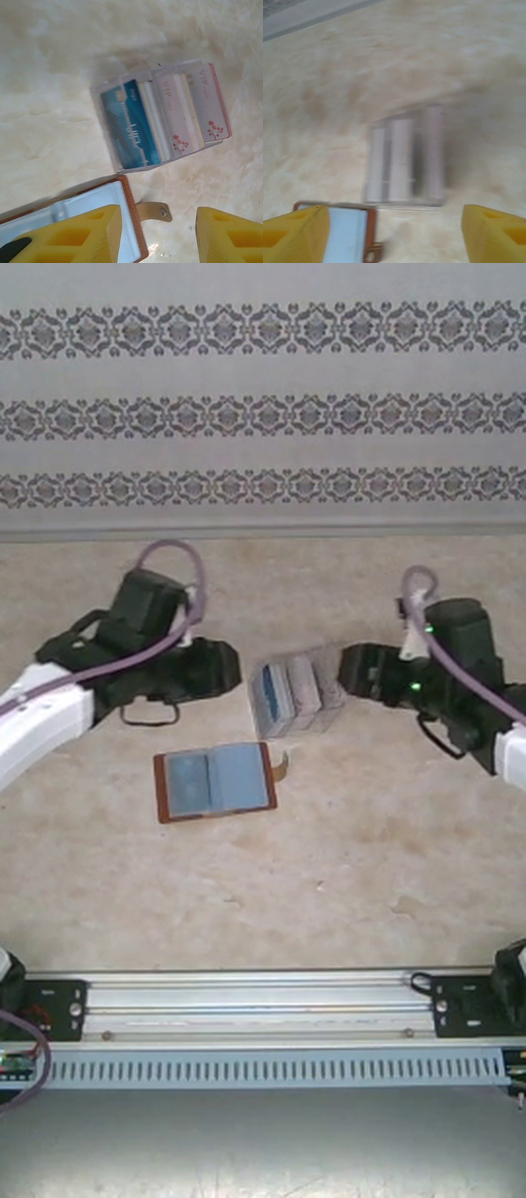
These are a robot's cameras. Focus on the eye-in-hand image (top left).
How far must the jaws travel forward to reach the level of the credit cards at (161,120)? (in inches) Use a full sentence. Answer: Looking down the gripper's axis, the fingertips are behind the credit cards at (161,120) by 5.7 inches.
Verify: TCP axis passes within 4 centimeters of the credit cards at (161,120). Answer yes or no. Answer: yes
